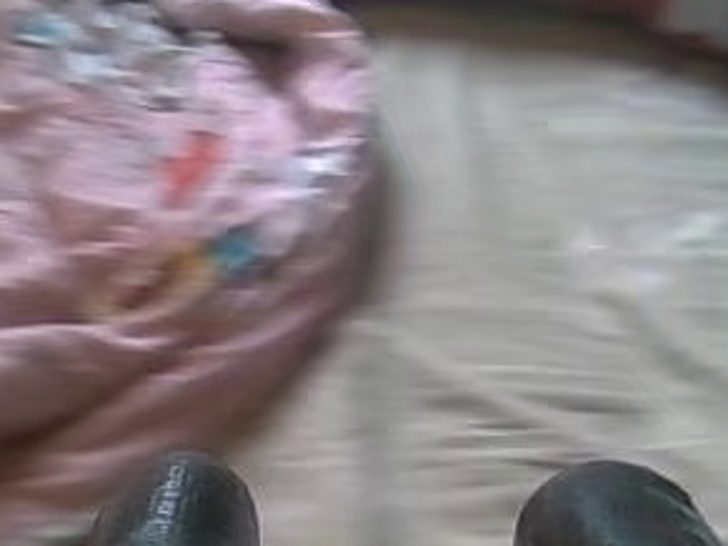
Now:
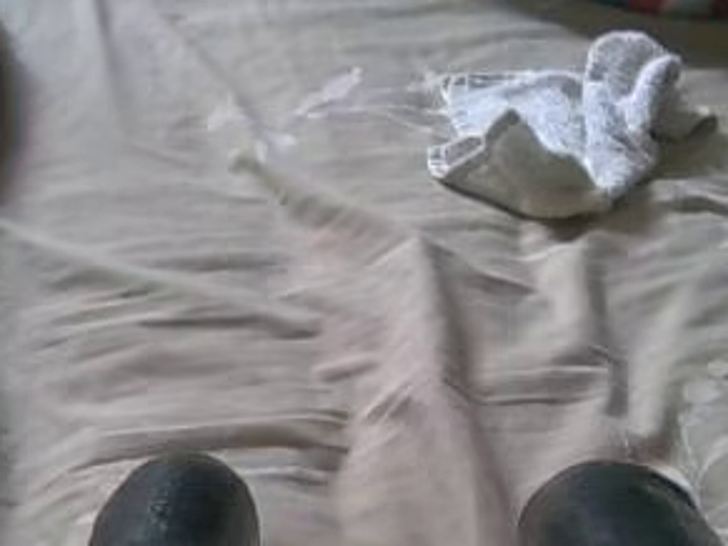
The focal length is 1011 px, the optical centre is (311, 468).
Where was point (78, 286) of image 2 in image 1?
[455, 408]
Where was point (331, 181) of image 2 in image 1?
[699, 331]
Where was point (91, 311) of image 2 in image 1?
[469, 438]
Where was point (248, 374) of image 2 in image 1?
hidden
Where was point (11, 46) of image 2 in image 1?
[385, 136]
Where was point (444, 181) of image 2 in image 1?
out of view
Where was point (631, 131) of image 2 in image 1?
out of view
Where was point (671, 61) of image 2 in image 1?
out of view
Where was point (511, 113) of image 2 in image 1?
out of view
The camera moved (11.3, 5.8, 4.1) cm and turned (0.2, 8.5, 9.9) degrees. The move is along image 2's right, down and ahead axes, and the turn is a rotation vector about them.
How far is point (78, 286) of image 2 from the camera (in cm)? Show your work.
Match in image 1: (455, 408)
Lens distortion: small
With the camera's turn undone = (455, 408) rotated by (-0.2, -8.5, -9.9) degrees = (293, 401)
Shift in x = 293 − 78 = 215 px
Pixels from centre = 293 − 311 = -18 px
Depth = (focal length × move right − pixels from centre × move ahead) / shift = (1011 × 11.3 − (-18) × 4.1) / 215 = (11424.3 − (-73.8)) / 215 = 11498.1 / 215 = 53.5 cm
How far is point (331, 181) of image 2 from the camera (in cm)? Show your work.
Match in image 1: (699, 331)
Lens distortion: small
With the camera's turn undone = (699, 331) rotated by (-0.2, -8.5, -9.9) degrees = (508, 291)
Shift in x = 508 − 331 = 177 px
Pixels from centre = 508 − 311 = 197 px
Depth = (focal length × move right − pixels from centre × move ahead) / shift = (1011 × 11.3 − 197 × 4.1) / 177 = (11424.3 − 807.7) / 177 = 10616.6 / 177 = 60.0 cm
